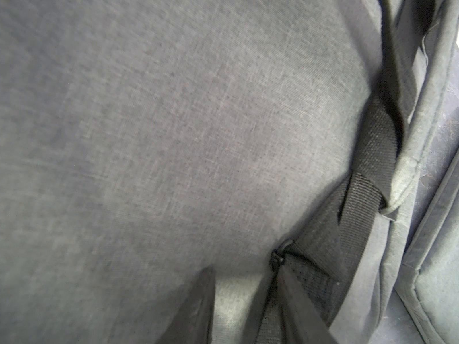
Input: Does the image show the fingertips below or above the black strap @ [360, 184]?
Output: below
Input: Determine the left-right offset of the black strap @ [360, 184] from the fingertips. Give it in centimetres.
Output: 7.4 centimeters right
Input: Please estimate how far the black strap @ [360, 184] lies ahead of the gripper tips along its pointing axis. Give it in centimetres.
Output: about 3.9 centimeters
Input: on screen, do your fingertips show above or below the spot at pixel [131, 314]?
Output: above
